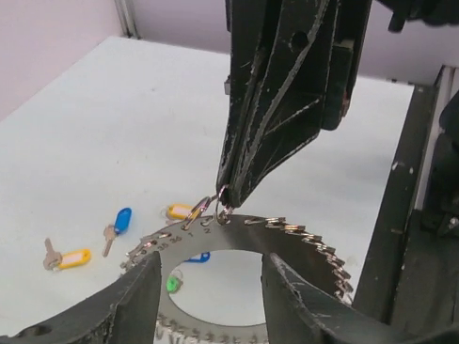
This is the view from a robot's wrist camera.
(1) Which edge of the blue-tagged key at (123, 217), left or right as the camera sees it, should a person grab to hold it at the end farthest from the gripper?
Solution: Left
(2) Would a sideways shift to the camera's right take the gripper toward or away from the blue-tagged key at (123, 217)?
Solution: Away from
